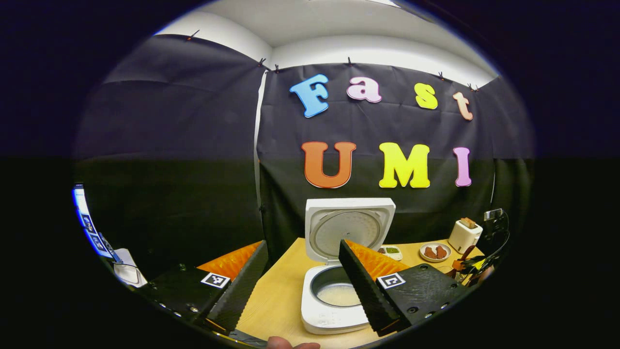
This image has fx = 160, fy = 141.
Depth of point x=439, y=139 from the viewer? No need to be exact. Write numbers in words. sixty-nine centimetres
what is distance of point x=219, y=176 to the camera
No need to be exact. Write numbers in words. sixty-eight centimetres
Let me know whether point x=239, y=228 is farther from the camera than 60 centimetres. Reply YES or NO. YES
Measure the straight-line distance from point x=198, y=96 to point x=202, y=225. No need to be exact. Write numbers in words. seventy-two centimetres
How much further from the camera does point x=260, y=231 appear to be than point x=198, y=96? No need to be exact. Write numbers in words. forty-two centimetres
